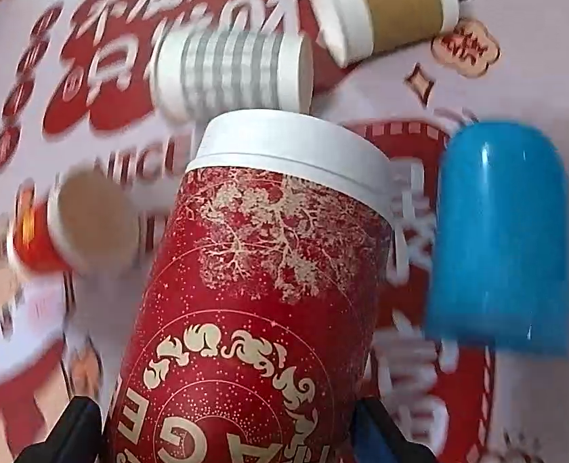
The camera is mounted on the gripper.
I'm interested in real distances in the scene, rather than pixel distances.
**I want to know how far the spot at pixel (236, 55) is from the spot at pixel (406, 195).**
12.4 cm

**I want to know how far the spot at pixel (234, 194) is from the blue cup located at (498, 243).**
11.2 cm

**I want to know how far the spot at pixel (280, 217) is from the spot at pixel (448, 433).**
15.8 cm

